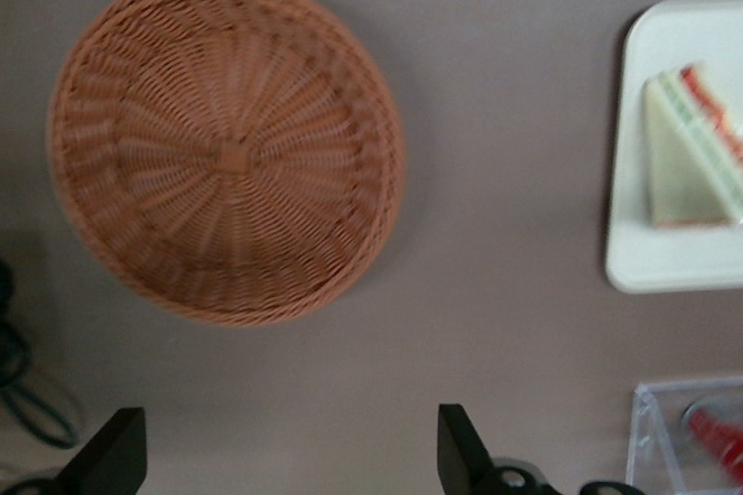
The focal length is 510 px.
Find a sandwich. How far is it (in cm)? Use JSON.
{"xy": [701, 156], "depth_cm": 40.0}
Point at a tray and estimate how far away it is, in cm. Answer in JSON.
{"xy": [713, 28], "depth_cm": 43.0}
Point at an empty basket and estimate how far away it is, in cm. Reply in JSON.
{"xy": [226, 150], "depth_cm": 44.9}
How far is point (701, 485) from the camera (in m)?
0.580
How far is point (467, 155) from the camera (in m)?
0.466
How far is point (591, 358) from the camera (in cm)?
53.1
